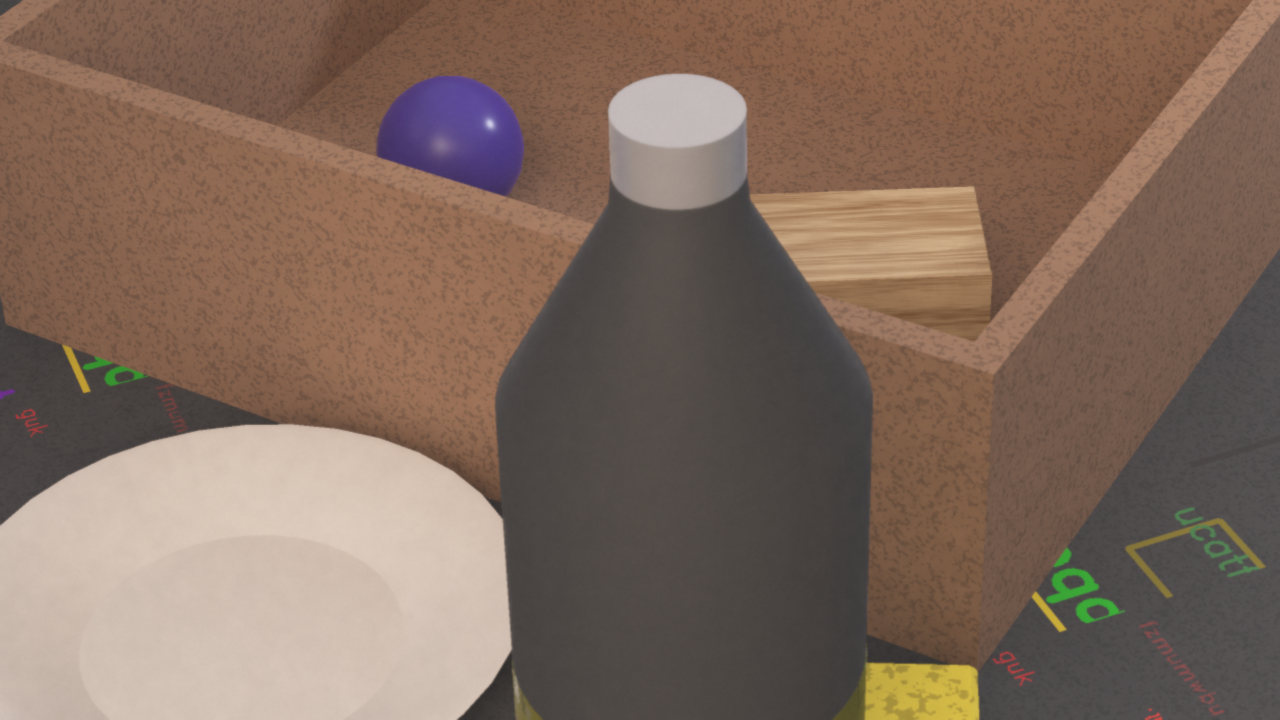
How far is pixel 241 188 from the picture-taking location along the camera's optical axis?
101.6cm

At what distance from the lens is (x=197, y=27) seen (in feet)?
3.800

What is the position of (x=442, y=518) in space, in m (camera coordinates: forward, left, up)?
(1.005, 0.066, -0.053)

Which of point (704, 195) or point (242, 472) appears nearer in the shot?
point (704, 195)

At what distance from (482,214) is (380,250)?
0.166 feet

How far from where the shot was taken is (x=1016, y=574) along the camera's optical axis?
966 mm

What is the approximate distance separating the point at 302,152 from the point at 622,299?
1.169 feet

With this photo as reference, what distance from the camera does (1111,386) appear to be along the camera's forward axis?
3.278ft

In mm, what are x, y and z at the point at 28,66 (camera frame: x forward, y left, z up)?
(1043, 212, 102)

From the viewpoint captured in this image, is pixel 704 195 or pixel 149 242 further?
pixel 149 242

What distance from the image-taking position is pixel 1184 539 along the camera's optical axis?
3.312 feet

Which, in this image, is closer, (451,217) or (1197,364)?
(451,217)

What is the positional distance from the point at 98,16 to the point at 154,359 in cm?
12.8

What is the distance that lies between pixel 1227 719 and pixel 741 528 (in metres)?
0.326

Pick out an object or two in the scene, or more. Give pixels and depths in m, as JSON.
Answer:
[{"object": "ball", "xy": [454, 133], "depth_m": 1.129}]

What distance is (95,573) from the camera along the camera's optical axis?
999mm

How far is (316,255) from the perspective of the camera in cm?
101.5

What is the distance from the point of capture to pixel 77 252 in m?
1.080
